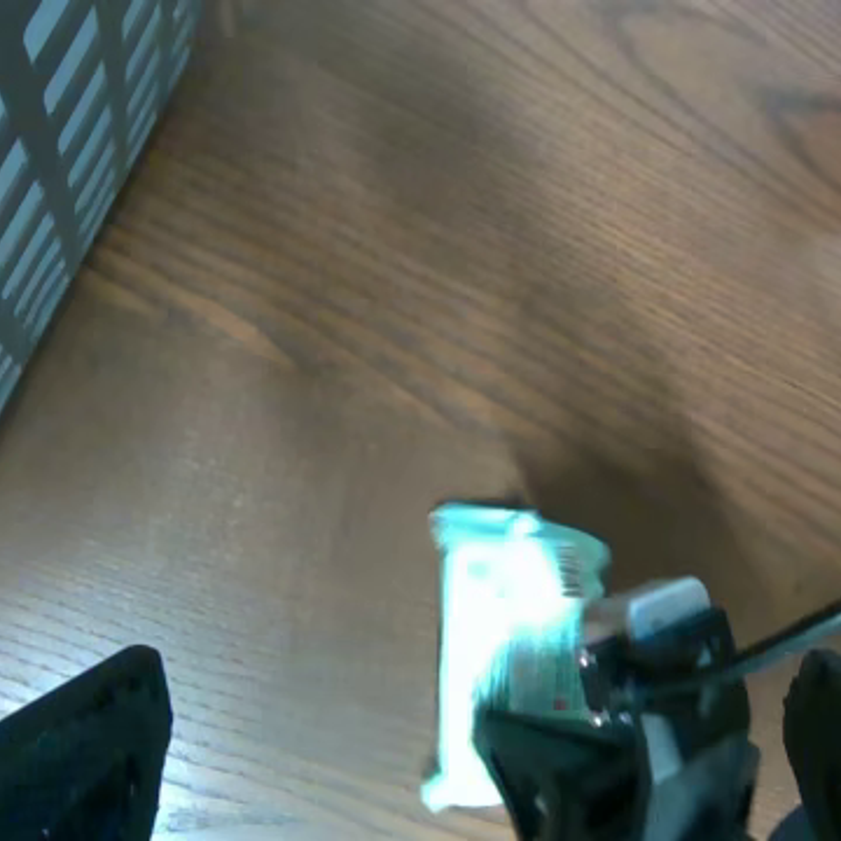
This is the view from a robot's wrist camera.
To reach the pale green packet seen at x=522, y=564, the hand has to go right.
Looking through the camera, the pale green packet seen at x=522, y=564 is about 0.34 m away.
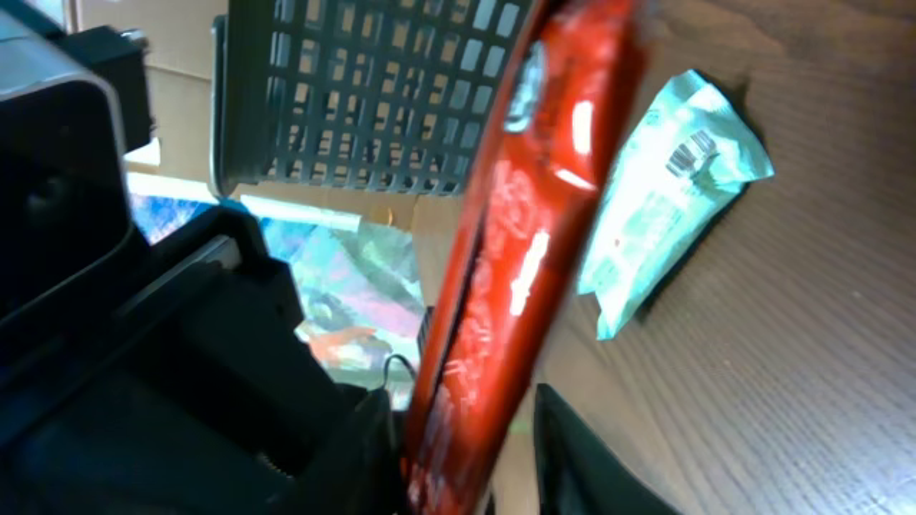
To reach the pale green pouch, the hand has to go right.
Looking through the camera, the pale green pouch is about 0.21 m away.
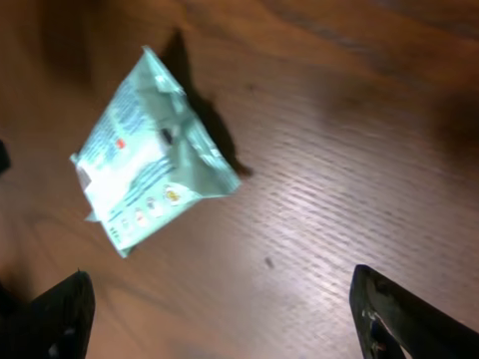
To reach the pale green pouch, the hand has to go left.
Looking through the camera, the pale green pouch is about 0.17 m away.
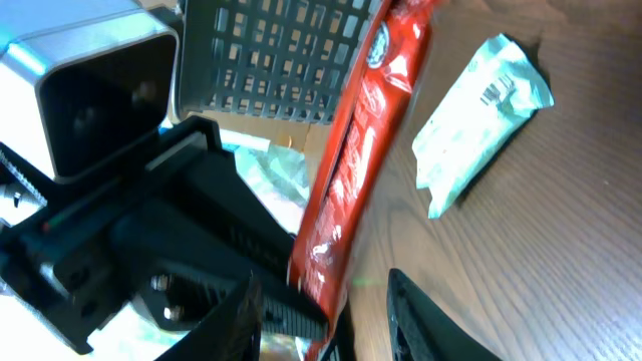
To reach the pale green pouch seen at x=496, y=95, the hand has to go right.
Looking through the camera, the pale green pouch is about 0.22 m away.
